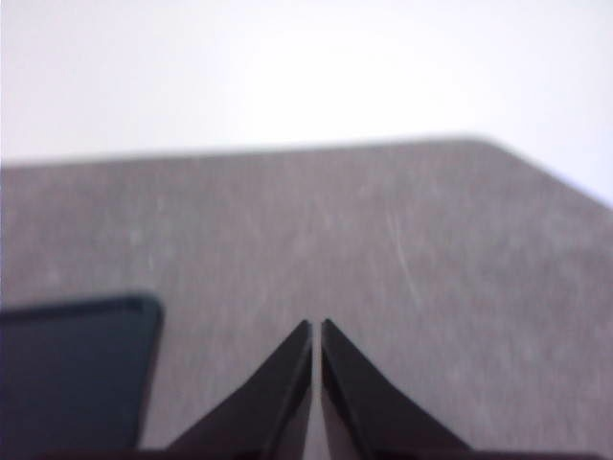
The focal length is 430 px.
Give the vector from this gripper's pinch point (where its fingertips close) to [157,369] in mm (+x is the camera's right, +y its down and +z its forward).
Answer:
(-109, 67, 175)

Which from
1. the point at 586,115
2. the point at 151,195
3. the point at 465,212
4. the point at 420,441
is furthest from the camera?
the point at 586,115

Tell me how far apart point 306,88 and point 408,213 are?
0.28 meters

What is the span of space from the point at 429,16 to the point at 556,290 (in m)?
0.46

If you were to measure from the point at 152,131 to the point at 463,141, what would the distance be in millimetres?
519

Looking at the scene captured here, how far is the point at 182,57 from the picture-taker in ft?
2.02

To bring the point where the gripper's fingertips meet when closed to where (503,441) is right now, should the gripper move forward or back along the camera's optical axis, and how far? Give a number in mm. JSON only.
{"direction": "forward", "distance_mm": 127}

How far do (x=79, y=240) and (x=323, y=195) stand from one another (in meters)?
0.28

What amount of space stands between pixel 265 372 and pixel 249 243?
36.5 cm

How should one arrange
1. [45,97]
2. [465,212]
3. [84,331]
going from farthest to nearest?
[45,97]
[465,212]
[84,331]

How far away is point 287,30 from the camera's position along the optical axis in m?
0.62

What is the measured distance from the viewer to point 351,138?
72.0cm

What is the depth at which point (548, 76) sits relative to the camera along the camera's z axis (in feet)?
2.33

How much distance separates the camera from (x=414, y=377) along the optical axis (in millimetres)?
293

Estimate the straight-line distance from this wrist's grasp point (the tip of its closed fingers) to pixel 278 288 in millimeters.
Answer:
260

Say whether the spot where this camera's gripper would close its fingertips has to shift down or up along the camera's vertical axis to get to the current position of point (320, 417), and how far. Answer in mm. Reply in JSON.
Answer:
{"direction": "down", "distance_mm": 87}

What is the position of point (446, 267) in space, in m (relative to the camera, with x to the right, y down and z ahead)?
(0.125, 0.037, 0.409)

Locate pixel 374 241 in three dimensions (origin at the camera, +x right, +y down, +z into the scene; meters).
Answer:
(0.063, 0.014, 0.454)

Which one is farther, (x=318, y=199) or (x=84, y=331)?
(x=318, y=199)

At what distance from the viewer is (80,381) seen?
11.22 inches

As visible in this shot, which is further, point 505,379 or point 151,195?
point 151,195

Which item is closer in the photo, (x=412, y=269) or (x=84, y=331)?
(x=84, y=331)

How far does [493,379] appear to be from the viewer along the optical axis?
0.29m

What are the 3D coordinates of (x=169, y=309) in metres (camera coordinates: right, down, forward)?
(-0.119, 0.066, 0.356)

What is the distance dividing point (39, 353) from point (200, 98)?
443 mm

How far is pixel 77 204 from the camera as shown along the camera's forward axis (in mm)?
535

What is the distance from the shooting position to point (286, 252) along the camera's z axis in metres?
0.43
